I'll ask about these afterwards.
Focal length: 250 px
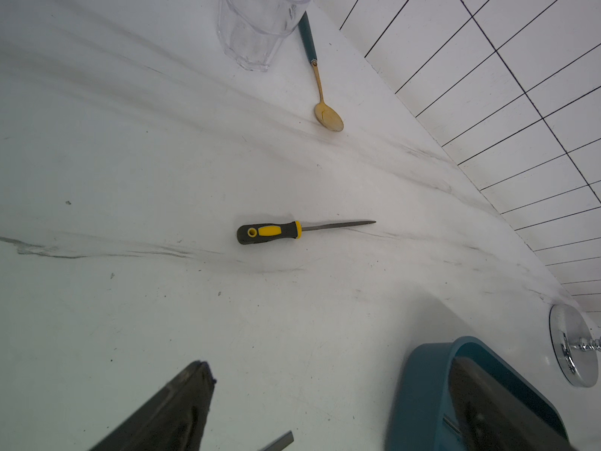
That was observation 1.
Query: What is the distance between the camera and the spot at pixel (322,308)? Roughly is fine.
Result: 25 cm
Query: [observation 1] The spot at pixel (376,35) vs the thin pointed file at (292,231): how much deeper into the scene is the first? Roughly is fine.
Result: 15 cm
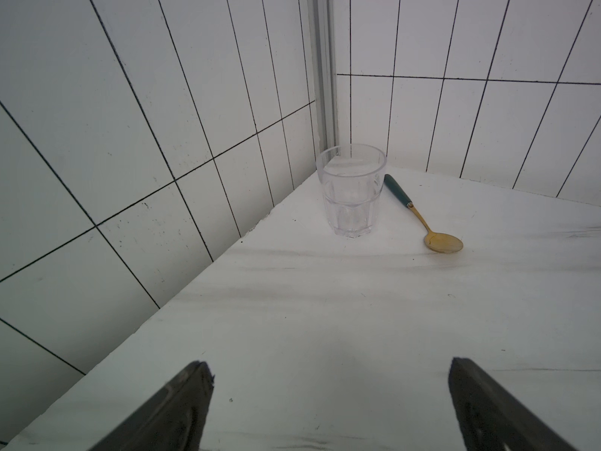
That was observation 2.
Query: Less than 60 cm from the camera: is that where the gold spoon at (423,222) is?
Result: Yep
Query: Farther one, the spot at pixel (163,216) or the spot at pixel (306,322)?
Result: The spot at pixel (163,216)
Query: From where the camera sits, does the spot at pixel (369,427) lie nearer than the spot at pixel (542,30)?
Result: Yep
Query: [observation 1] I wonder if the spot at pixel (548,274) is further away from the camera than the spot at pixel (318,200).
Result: Yep
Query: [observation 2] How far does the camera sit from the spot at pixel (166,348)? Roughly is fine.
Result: 24 cm
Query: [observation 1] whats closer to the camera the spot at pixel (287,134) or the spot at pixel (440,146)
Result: The spot at pixel (287,134)
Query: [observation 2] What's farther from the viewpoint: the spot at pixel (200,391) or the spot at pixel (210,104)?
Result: The spot at pixel (210,104)
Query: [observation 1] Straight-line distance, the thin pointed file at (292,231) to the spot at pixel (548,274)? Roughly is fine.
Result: 66 cm
